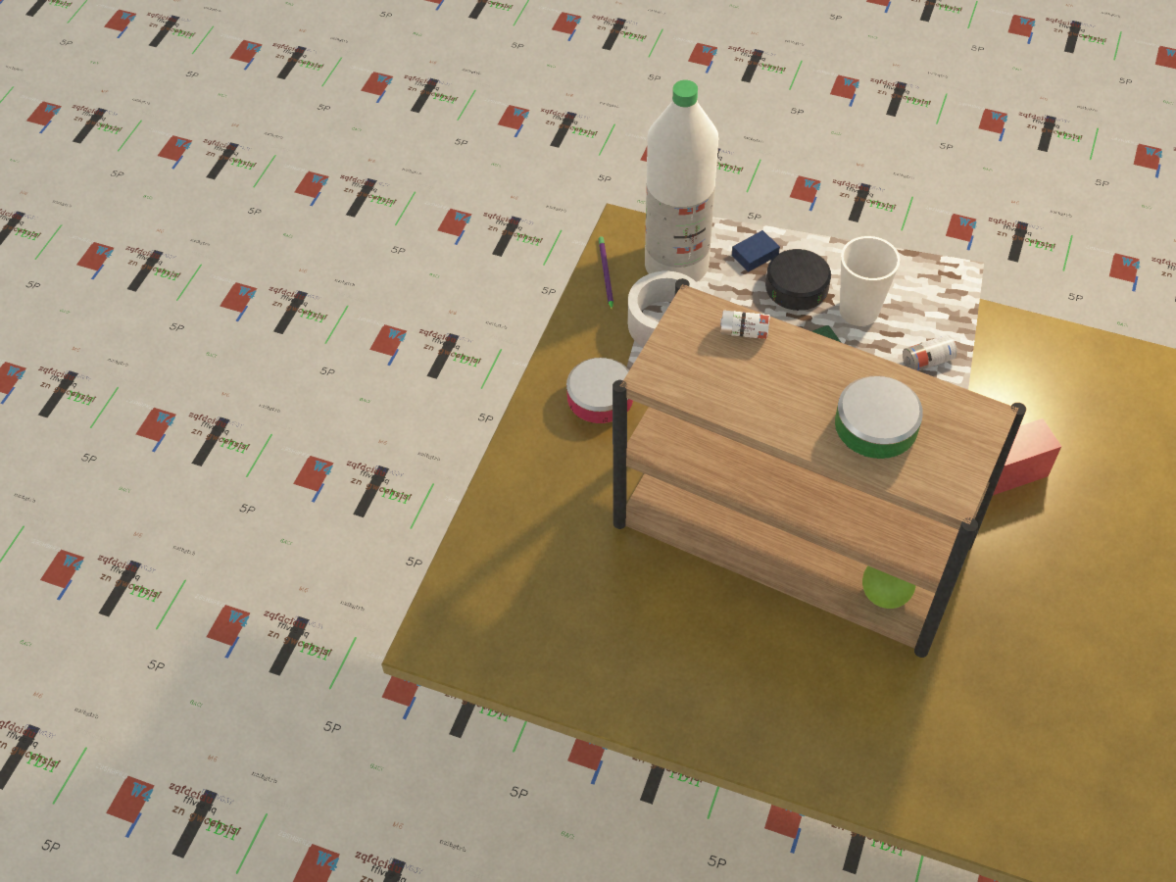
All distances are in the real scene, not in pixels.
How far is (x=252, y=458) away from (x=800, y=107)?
1.548 m

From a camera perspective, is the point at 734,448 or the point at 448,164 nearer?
the point at 734,448

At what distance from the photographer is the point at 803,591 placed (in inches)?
66.31

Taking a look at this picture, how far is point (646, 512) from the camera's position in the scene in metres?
1.749

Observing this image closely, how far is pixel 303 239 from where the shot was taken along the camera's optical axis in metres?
3.269

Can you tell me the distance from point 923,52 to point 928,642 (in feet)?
7.658

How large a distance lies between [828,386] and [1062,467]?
43.8 centimetres

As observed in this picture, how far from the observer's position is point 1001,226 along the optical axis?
10.676ft

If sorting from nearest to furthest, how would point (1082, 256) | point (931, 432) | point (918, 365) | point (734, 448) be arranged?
point (931, 432)
point (734, 448)
point (918, 365)
point (1082, 256)

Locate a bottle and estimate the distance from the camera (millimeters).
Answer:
(680, 186), 1809 millimeters

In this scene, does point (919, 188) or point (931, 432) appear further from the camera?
point (919, 188)

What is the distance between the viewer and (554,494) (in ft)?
5.856

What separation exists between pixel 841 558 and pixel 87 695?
61.56 inches

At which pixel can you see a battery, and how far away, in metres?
[745, 324], 1.544 metres

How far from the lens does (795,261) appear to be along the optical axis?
194.2cm

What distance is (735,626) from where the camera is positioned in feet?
5.507

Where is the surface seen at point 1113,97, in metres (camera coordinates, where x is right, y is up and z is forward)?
(1.258, 0.822, 3.482)

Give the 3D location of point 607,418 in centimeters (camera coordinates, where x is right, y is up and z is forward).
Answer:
(2.4, 2.8, 182.8)

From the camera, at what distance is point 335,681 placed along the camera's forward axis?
265.4cm
